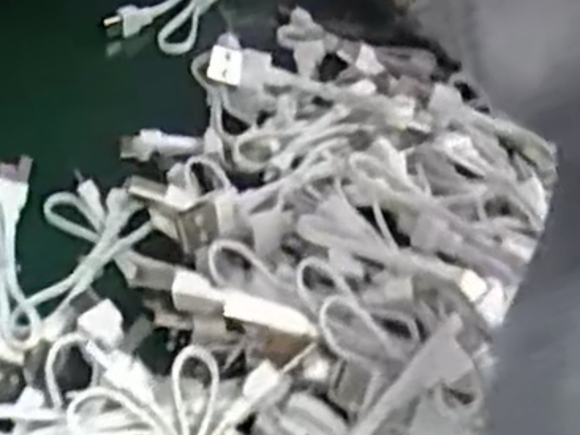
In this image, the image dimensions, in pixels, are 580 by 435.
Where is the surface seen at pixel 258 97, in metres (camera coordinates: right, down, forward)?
(-0.012, -0.044, 0.374)

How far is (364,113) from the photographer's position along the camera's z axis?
14.09 inches

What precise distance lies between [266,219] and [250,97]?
78 millimetres

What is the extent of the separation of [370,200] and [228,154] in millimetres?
53

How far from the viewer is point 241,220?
0.31 metres

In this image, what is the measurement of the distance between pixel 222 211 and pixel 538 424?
0.511 feet

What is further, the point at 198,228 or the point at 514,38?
the point at 198,228

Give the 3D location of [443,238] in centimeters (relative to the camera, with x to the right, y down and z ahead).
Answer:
(4.5, 0.6, 31.3)

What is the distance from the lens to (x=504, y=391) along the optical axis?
0.19 m

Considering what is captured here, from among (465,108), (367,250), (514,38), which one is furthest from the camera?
(465,108)

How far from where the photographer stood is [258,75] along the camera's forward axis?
14.62 inches

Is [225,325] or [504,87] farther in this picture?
[225,325]

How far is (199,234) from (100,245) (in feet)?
0.14

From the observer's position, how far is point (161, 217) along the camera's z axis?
325 mm

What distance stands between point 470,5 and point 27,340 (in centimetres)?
18.1

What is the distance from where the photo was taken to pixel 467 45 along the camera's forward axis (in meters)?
0.19

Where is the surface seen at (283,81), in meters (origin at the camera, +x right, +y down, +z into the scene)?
(-0.002, -0.049, 0.373)

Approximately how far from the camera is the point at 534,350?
0.18 meters

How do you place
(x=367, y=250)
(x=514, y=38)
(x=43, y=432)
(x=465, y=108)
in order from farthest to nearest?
(x=465, y=108), (x=367, y=250), (x=43, y=432), (x=514, y=38)

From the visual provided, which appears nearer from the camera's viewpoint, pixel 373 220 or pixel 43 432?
pixel 43 432

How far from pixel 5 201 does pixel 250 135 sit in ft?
0.28

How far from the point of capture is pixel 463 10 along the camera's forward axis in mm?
186

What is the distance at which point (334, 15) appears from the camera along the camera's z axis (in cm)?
44.6
